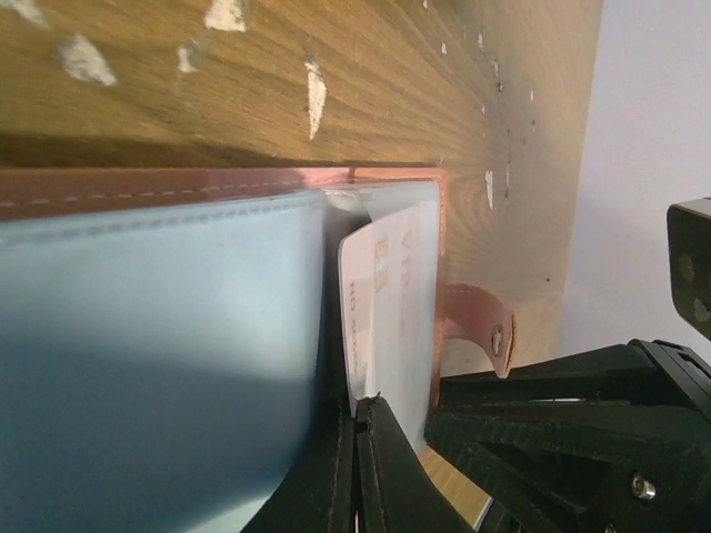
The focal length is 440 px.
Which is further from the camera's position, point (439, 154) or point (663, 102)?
point (663, 102)

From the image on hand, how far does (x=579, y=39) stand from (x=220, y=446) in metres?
0.455

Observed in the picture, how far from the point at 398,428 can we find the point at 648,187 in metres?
0.616

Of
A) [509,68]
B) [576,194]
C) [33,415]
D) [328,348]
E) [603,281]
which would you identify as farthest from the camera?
[603,281]

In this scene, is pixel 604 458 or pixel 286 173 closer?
pixel 286 173

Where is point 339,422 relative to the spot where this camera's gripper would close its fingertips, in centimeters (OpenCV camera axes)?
(-0.3, -0.7, -1.7)

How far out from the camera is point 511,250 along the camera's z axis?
26.2 centimetres

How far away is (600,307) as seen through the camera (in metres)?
0.587

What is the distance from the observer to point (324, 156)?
93 mm

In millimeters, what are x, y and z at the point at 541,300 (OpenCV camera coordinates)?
(174, 27, 402)

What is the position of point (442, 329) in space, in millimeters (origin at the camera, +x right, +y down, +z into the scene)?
(32, 21, 156)

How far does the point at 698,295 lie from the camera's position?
140 mm

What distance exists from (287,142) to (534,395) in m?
0.130

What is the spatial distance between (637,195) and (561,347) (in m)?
0.224

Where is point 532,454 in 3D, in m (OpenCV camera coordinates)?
(0.066, 0.068, 0.160)

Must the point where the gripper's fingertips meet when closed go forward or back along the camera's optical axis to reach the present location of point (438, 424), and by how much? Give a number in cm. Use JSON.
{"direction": "forward", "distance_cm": 5.4}

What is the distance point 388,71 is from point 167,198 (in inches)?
2.87

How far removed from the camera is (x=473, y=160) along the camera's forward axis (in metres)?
0.179

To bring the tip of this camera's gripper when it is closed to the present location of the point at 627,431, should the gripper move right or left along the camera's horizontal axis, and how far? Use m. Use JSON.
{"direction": "right", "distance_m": 0.078}

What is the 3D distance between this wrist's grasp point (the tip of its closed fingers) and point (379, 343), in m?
0.022

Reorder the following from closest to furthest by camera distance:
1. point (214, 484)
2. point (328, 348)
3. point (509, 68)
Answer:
point (214, 484), point (328, 348), point (509, 68)

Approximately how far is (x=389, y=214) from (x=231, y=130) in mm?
49

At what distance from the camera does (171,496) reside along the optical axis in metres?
0.065

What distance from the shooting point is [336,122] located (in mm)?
95

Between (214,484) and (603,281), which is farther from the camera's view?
(603,281)

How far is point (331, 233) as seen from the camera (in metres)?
0.092

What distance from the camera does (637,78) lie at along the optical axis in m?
0.549
